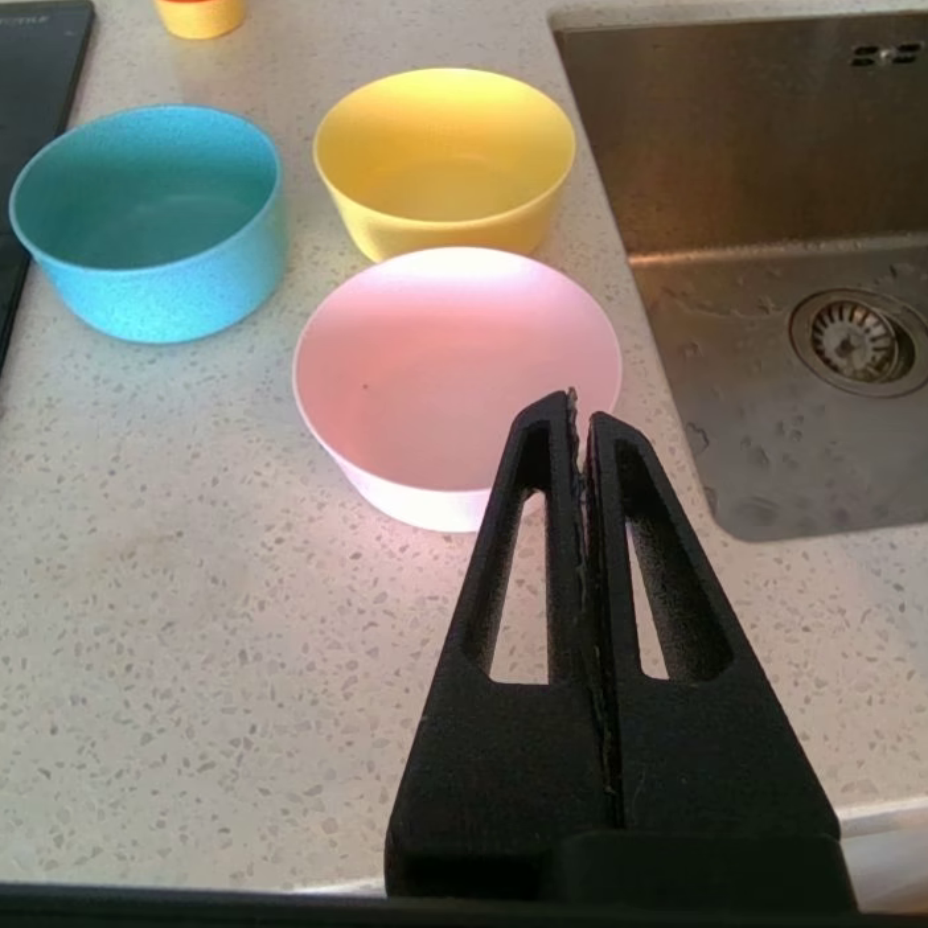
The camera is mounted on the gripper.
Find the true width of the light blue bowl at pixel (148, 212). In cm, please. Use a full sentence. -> Edge to edge, the light blue bowl at pixel (148, 212) spans 11.2 cm.
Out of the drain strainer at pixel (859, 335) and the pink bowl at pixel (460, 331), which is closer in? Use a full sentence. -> Of the drain strainer at pixel (859, 335) and the pink bowl at pixel (460, 331), the shallower in depth is the pink bowl.
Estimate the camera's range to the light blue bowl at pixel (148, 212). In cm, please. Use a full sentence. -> The light blue bowl at pixel (148, 212) lies at roughly 42.1 cm from the camera.
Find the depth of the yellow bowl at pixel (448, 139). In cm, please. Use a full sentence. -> From the lens, the yellow bowl at pixel (448, 139) is about 45.1 cm away.
